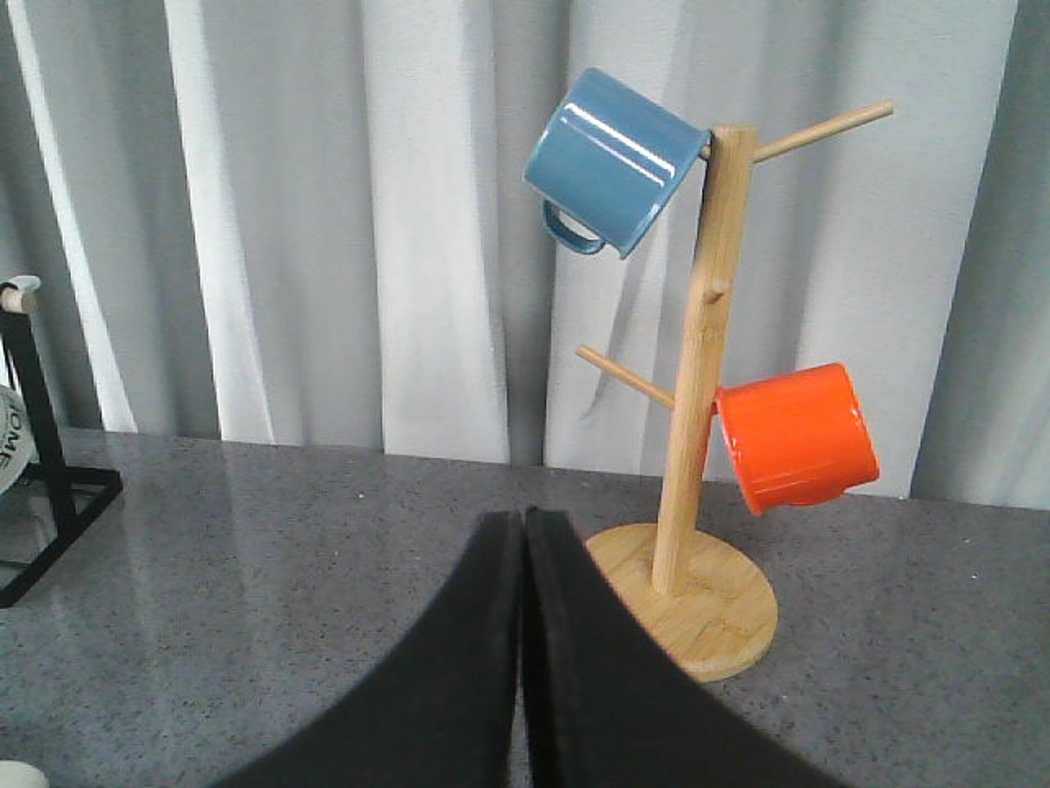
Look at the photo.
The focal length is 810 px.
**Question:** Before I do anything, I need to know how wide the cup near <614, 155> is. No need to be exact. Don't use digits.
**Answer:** seven centimetres

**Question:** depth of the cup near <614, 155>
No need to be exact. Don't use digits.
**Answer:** thirty-seven centimetres

